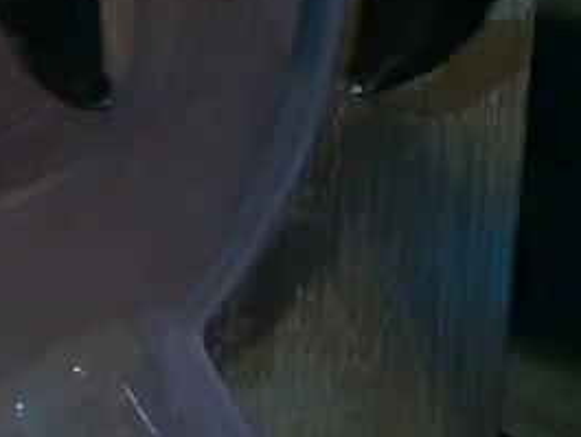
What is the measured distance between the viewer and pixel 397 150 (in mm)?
204

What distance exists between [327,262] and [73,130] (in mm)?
66

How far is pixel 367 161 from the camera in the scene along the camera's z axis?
7.96 inches

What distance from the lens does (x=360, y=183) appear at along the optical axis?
0.665ft

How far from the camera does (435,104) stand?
20.4cm

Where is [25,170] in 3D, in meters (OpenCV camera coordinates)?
(-0.054, -0.010, 0.175)

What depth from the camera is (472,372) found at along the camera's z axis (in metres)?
0.220

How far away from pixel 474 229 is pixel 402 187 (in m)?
0.021

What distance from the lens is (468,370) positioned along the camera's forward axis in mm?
220

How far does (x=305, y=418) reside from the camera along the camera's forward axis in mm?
211

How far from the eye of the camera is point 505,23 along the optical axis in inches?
8.09

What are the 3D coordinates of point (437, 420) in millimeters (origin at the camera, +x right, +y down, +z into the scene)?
(34, 48, 220)

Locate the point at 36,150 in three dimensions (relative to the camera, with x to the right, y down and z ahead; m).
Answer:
(-0.052, -0.014, 0.175)

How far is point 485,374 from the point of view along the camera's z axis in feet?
0.728
